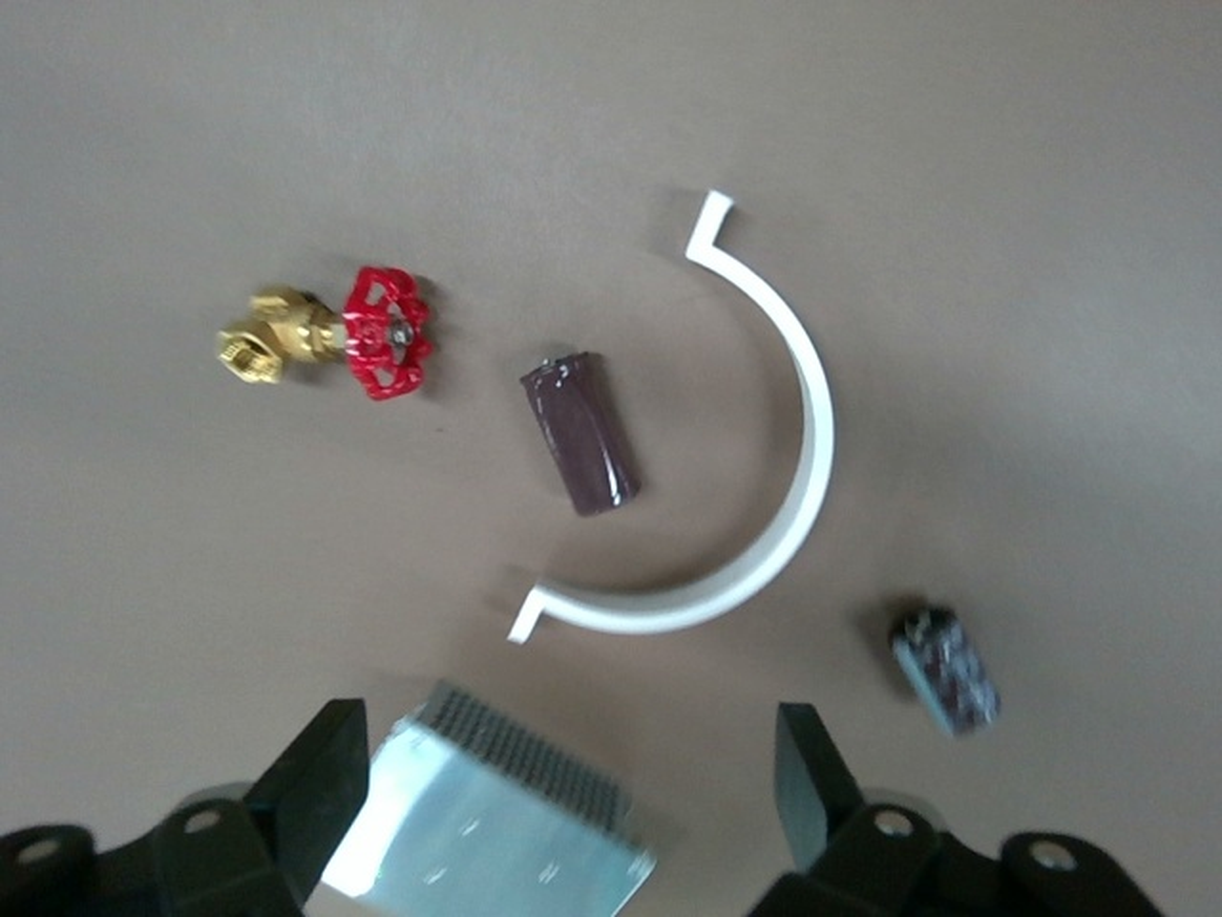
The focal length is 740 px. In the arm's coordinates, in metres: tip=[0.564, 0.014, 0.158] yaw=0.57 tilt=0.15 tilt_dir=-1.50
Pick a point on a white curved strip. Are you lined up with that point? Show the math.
White curved strip: pixel (684, 606)
Where the gripper would land: (620, 526)
Gap right in the picture ≈ 0.028 m
Gap up in the picture ≈ -0.030 m
Picture right, in the arm's axes = (cos(yaw), sin(yaw)) = (cos(0.57), sin(0.57)) = (0.842, 0.540)
Picture up, in the arm's axes = (-sin(yaw), cos(yaw)) = (-0.540, 0.842)
Move = gap right × picture right + gap up × picture up = 0.028 × (0.842, 0.540) + (-0.030) × (-0.540, 0.842) = (0.040, -0.010) m
New position = tip + move = (0.564, 0.014) + (0.040, -0.010) = (0.604, 0.004) m
Distance to move = √(0.040² + (-0.010)²) = 0.041 m
Lined up (within 0.02 m)? 0.041 ≥ 0.02, so no
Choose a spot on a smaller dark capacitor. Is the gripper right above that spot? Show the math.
Smaller dark capacitor: pixel (930, 644)
Where the gripper would land: (620, 526)
Gap right in the picture ≈ 0.129 m
Gap up in the picture ≈ -0.043 m
Picture right, in the arm's axes = (cos(yaw), sin(yaw)) = (cos(0.57), sin(0.57)) = (0.842, 0.540)
Picture up, in the arm's axes = (-sin(yaw), cos(yaw)) = (-0.540, 0.842)
Move = gap right × picture right + gap up × picture up = 0.129 × (0.842, 0.540) + (-0.043) × (-0.540, 0.842) = (0.132, 0.033) m
New position = tip + move = (0.564, 0.014) + (0.132, 0.033) = (0.696, 0.047) m
Distance to move = √(0.132² + 0.033²) = 0.136 m
Lined up (within 0.02 m)? 0.136 ≥ 0.02, so no
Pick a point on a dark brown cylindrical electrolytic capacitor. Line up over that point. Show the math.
Dark brown cylindrical electrolytic capacitor: pixel (566, 386)
Where the gripper would land: (620, 526)
Gap right in the picture ≈ -0.020 m
Gap up in the picture ≈ 0.064 m
Picture right, in the arm's axes = (cos(yaw), sin(yaw)) = (cos(0.57), sin(0.57)) = (0.842, 0.540)
Picture up, in the arm's axes = (-sin(yaw), cos(yaw)) = (-0.540, 0.842)
Move = gap right × picture right + gap up × picture up = -0.020 × (0.842, 0.540) + 0.064 × (-0.540, 0.842) = (-0.051, 0.043) m
New position = tip + move = (0.564, 0.014) + (-0.051, 0.043) = (0.513, 0.057) m
Distance to move = √((-0.051)² + 0.043²) = 0.067 m
Already lined up (within 0.02 m)? 0.067 ≥ 0.02, so no
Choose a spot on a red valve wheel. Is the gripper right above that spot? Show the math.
Red valve wheel: pixel (384, 314)
Where the gripper would land: (620, 526)
Gap right in the picture ≈ -0.082 m
Gap up in the picture ≈ 0.094 m
Picture right, in the arm's axes = (cos(yaw), sin(yaw)) = (cos(0.57), sin(0.57)) = (0.842, 0.540)
Picture up, in the arm's axes = (-sin(yaw), cos(yaw)) = (-0.540, 0.842)
Move = gap right × picture right + gap up × picture up = -0.082 × (0.842, 0.540) + 0.094 × (-0.540, 0.842) = (-0.120, 0.035) m
New position = tip + move = (0.564, 0.014) + (-0.120, 0.035) = (0.444, 0.049) m
Distance to move = √((-0.120)² + 0.035²) = 0.125 m
Lined up (within 0.02 m)? 0.125 ≥ 0.02, so no
